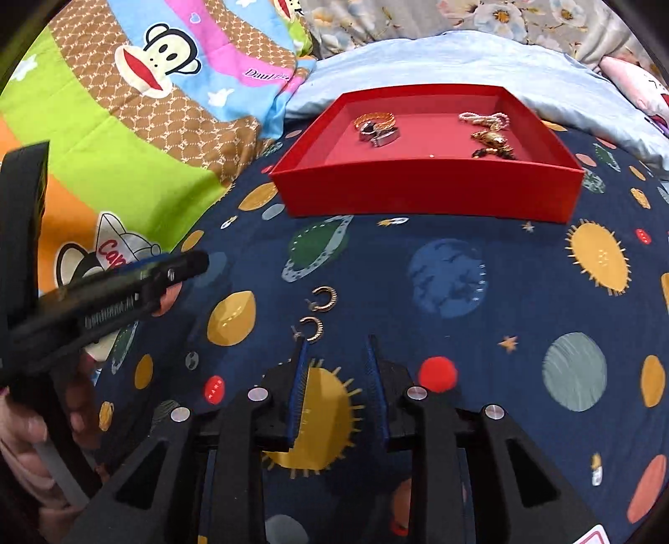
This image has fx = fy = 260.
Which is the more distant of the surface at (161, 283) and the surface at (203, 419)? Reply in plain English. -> Of the two, the surface at (161, 283) and the surface at (203, 419), the farther is the surface at (161, 283).
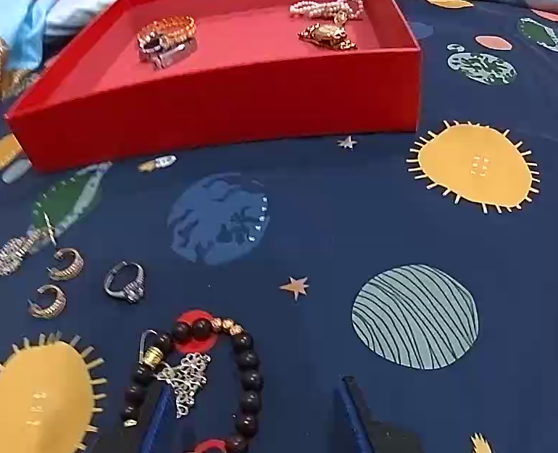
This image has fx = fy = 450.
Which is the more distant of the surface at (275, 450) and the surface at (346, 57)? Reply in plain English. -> Of the two, the surface at (275, 450) and the surface at (346, 57), the farther is the surface at (346, 57).
